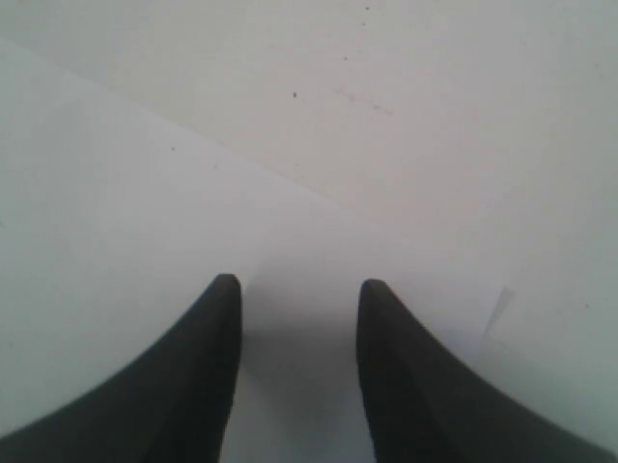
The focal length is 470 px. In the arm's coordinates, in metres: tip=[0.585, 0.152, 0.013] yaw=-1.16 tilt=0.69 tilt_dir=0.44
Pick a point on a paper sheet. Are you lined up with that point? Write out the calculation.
Paper sheet: at (126, 209)
Where the gripper would land if lowered straight down: (305, 341)
Error right in the picture ≈ -0.055 m
Error up in the picture ≈ 0.037 m
Picture right, in the arm's axes = (cos(yaw), sin(yaw)) = (cos(-1.16), sin(-1.16)) = (0.399, -0.917)
Picture up, in the arm's axes = (-sin(yaw), cos(yaw)) = (0.917, 0.399)
Move = error right × picture right + error up × picture up = -0.055 × (0.399, -0.917) + 0.037 × (0.917, 0.399) = (0.012, 0.065) m
Target = tip + move = (0.585, 0.152) + (0.012, 0.065) = (0.597, 0.217) m
Distance to move = √(0.012² + 0.065²) = 0.066 m
Lined up (within 0.02 m)? 0.066 ≥ 0.02, so no
